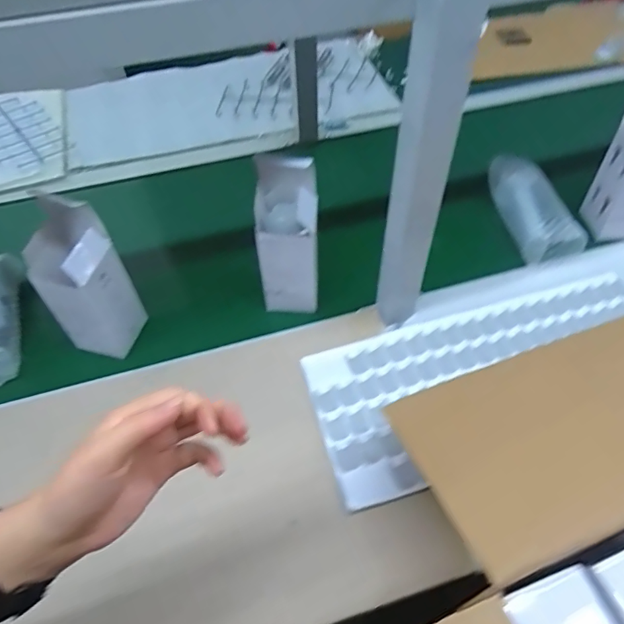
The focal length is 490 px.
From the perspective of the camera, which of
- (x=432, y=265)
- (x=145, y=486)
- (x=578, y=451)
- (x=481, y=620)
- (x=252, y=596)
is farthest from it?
(x=432, y=265)

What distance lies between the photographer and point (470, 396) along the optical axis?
514 millimetres

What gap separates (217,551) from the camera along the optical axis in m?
0.53

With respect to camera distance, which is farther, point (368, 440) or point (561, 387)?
point (368, 440)

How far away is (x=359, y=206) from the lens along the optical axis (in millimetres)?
798

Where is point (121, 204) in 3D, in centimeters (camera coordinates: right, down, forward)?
(-36.5, -20.9, 93.5)

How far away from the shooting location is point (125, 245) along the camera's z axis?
1.00 meters

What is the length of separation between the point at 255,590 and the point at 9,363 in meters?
0.43

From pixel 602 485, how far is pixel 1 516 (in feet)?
1.47

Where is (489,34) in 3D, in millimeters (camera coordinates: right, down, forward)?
(438, -686, 1173)

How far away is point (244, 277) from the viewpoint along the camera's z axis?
75.7 cm

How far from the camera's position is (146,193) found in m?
0.94

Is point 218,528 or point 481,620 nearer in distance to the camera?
point 481,620

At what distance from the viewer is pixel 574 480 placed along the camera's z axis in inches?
17.30

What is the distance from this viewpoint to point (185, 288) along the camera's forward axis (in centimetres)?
75.0

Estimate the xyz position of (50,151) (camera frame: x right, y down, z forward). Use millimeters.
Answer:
(-505, -312, 935)

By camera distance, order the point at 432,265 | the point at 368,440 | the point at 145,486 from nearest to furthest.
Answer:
the point at 145,486
the point at 368,440
the point at 432,265

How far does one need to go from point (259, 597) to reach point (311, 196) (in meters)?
0.43

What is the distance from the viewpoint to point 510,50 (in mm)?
1221

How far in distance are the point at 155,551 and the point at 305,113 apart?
781 mm

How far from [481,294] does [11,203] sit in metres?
0.82

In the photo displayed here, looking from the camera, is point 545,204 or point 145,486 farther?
point 545,204

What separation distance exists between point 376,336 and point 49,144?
0.75 m
